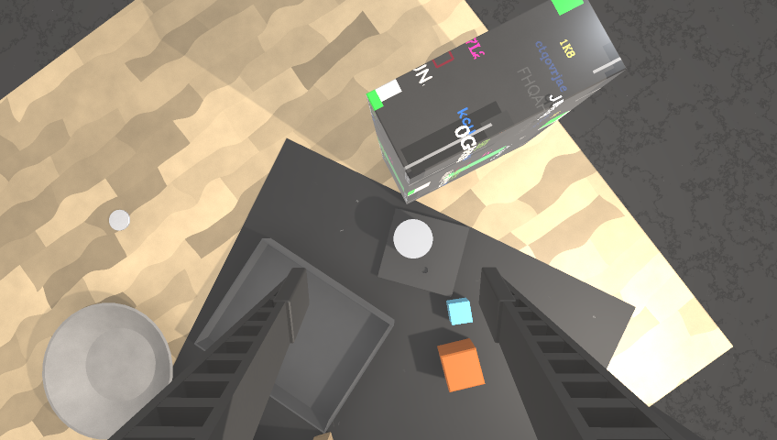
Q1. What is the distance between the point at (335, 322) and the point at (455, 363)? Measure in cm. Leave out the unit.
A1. 14.1

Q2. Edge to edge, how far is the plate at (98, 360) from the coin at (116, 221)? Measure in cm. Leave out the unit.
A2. 8.5

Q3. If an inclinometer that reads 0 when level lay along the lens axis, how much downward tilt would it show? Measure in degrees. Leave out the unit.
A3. 87

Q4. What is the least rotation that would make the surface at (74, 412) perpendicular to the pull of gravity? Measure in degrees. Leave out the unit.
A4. 36

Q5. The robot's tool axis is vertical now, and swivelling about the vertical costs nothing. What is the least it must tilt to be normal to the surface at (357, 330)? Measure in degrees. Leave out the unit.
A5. 0

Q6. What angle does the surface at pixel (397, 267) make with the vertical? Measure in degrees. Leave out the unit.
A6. 90

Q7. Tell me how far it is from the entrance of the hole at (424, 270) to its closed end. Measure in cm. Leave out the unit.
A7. 0.4

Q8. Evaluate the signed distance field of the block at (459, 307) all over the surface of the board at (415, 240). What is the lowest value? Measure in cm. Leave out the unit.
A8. 0.4

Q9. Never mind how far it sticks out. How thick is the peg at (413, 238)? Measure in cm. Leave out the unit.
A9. 4.1

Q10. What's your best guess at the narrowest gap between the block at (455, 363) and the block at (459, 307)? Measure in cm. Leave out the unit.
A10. 2.3

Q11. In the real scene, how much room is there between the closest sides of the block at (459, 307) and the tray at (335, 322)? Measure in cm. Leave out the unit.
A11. 6.2

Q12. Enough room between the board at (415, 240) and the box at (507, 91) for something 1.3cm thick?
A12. Nope

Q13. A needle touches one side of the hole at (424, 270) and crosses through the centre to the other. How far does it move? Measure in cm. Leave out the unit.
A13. 0.8

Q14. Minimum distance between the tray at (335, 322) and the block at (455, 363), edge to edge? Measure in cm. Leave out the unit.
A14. 5.6

